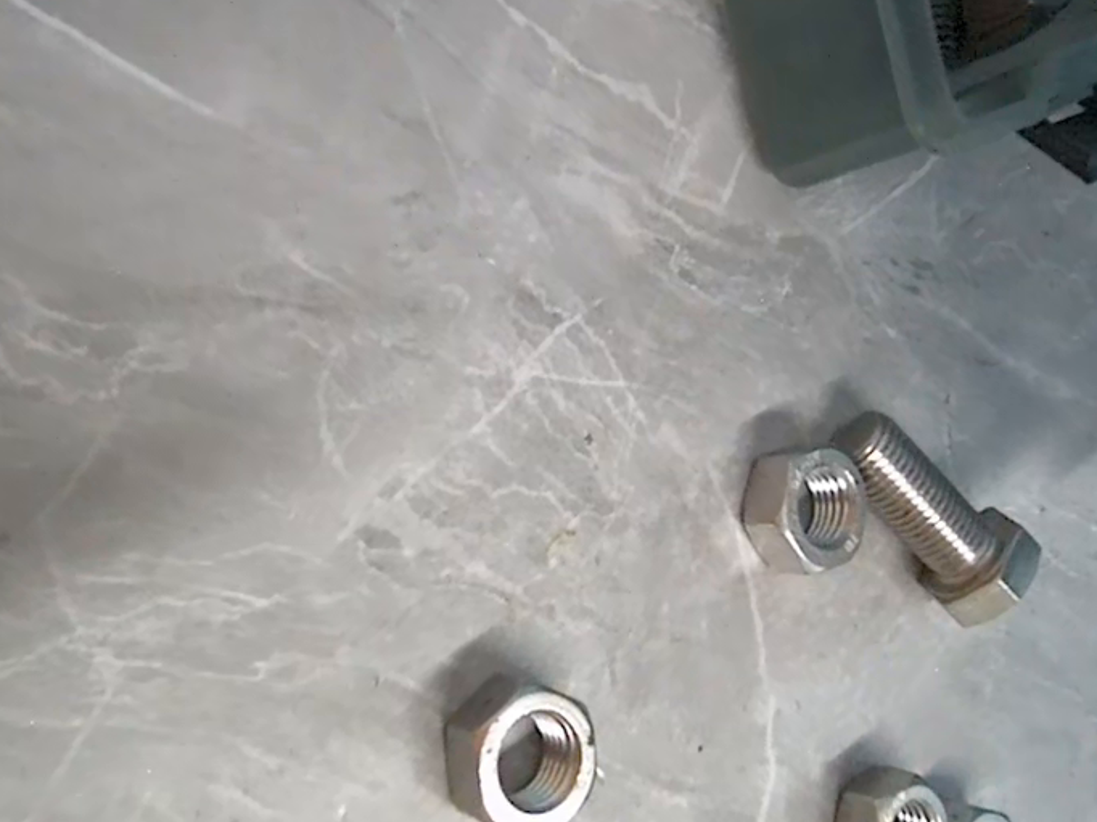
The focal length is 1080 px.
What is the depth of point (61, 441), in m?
0.157
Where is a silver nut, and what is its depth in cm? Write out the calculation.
Position in the image: (517, 734)
Opposite edges: (448, 724), (590, 789)
Size in the image = √((590 - 448)² + (789 - 724)²) = 156 px
Actual size ≈ 2.8 cm
Distance from the camera = focal length × actual size / size in the image = 1080 × 2.8 / 156 = 19.4 cm
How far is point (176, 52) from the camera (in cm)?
16.7
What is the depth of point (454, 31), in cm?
19.3
